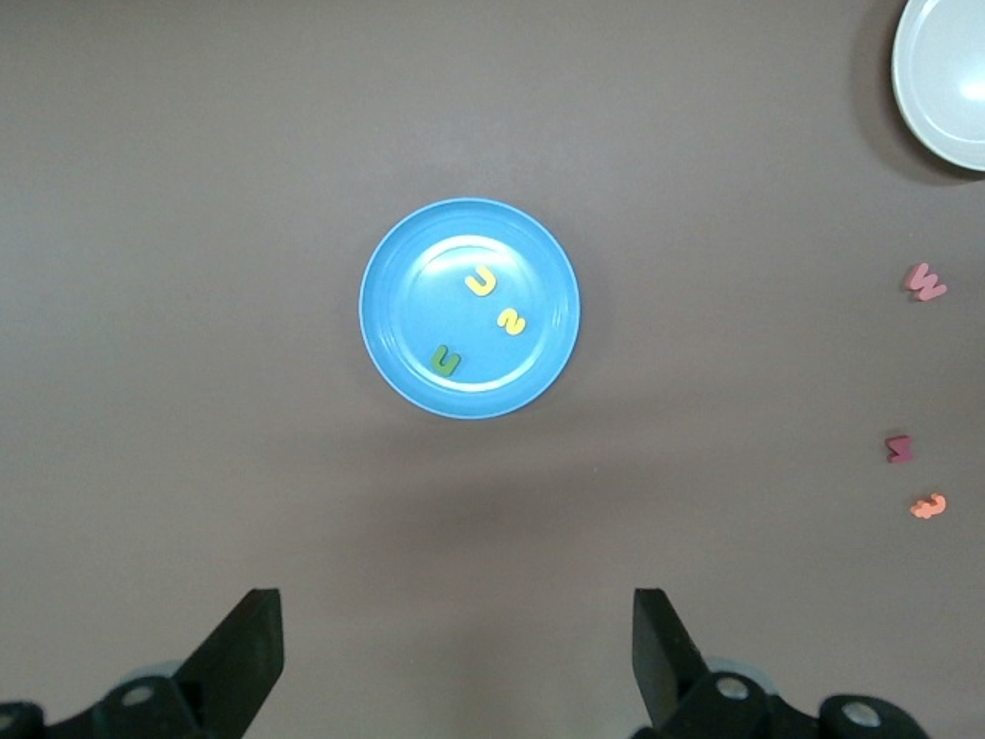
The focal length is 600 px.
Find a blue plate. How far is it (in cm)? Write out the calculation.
Position in the image: (413, 308)
Edges: (359, 309), (580, 309)
Span in pixels = 580 − 359 = 221 px
Real span ≈ 19.9 cm
Distance from the camera = focal length × real span / span in pixels = 600 × 19.9 / 221 = 54.0 cm
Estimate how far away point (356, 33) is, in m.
0.518
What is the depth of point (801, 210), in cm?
54.2
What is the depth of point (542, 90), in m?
0.526
